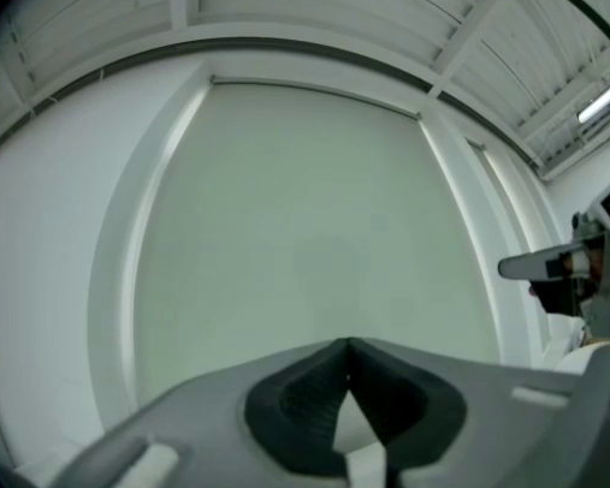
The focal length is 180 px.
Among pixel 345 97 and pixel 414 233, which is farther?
pixel 345 97

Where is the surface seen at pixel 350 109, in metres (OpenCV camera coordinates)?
(0.316, -1.039, 1.187)

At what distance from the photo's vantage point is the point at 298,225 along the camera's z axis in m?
0.687

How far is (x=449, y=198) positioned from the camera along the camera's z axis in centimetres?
94.8

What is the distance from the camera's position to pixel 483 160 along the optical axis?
4.699 feet

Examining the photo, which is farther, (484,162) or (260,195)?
(484,162)

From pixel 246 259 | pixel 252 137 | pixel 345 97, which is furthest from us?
pixel 345 97

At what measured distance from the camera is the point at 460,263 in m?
0.742

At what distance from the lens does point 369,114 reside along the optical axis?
1.210 metres

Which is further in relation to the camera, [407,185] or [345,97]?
[345,97]

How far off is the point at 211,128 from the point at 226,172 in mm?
385

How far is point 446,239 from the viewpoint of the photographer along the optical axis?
793 mm

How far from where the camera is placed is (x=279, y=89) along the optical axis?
1.174 m

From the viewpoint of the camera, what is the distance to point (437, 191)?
3.124ft

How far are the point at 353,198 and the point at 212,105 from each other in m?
1.083

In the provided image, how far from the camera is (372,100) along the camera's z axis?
1.299 m

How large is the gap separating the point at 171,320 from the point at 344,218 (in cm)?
70.8

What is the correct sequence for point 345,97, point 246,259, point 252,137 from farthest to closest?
point 345,97, point 252,137, point 246,259

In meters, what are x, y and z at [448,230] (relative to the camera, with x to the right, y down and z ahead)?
(0.796, -0.085, 0.825)

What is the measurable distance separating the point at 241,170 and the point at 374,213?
624mm

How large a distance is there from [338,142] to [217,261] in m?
0.888

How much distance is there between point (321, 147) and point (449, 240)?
34.17 inches

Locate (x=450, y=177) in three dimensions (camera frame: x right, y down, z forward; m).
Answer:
(1.056, -0.515, 1.040)
